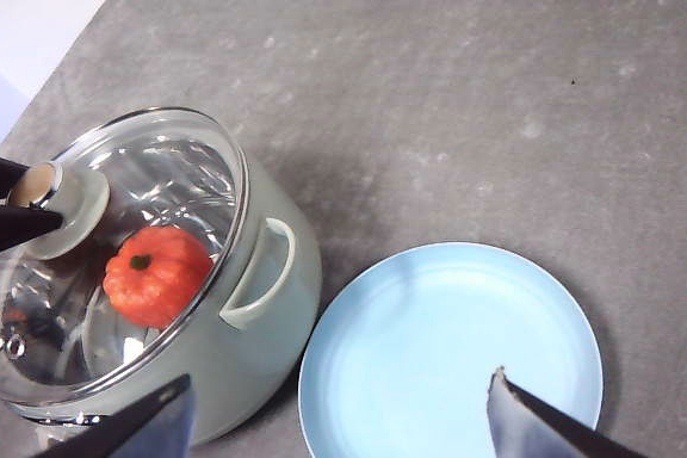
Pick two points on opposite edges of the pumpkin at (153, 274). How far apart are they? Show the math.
True size: about 7.9 cm
Opposite edges: (120, 314), (190, 233)
Apparent size = sqrt((190 - 120)^2 + (314 - 233)^2) = 107 px
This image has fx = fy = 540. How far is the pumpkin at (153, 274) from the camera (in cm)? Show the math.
Depth = focal length * true size / apparent size = 540 * 7.9 / 107 = 39.9 cm
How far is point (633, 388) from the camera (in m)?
0.33
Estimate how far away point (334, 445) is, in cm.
37.7
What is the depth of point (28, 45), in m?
1.28
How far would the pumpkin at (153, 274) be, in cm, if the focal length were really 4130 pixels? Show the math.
Depth = focal length * true size / apparent size = 4130 * 7.9 / 107 = 304.9 cm
